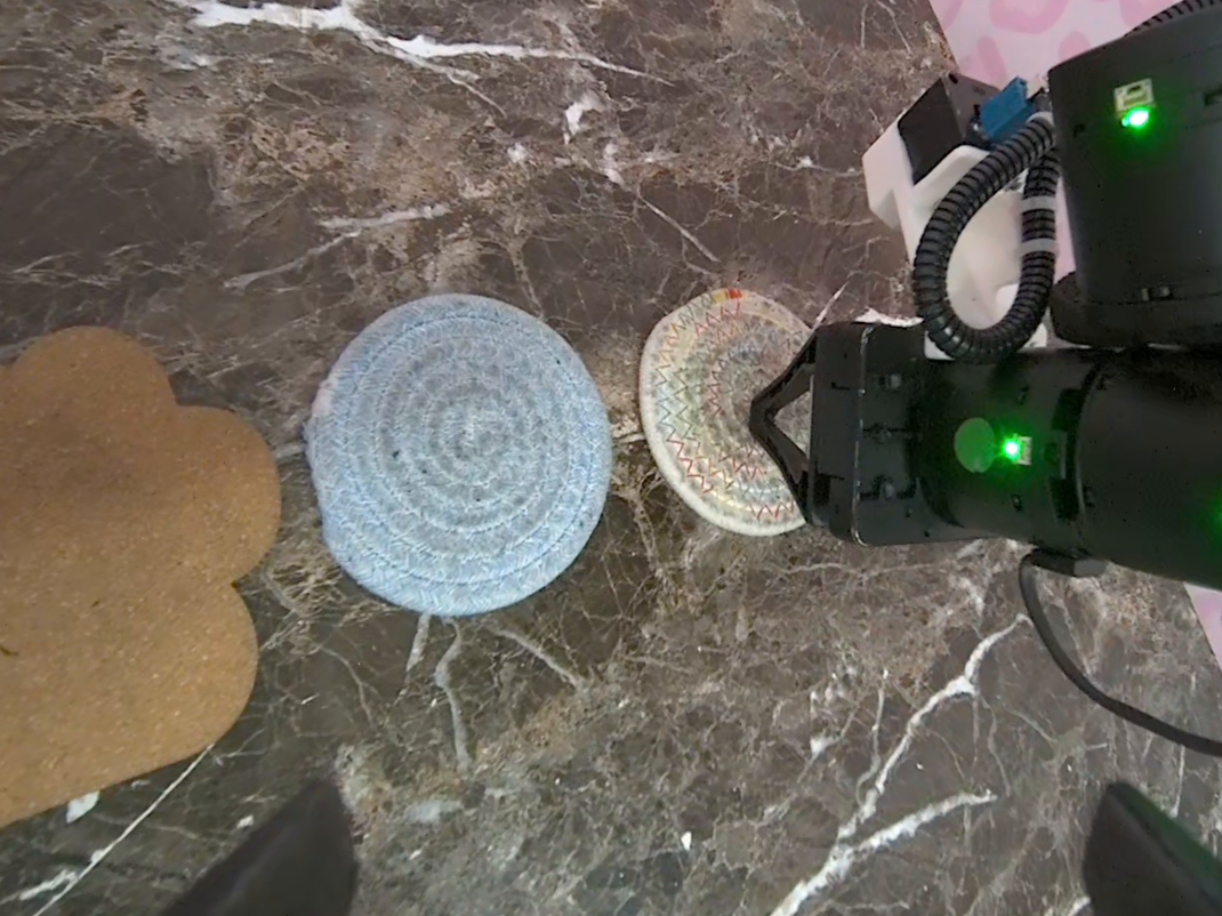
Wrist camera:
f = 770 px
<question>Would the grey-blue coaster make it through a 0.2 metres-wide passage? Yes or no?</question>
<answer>Yes</answer>
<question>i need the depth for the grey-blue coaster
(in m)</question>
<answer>0.272</answer>
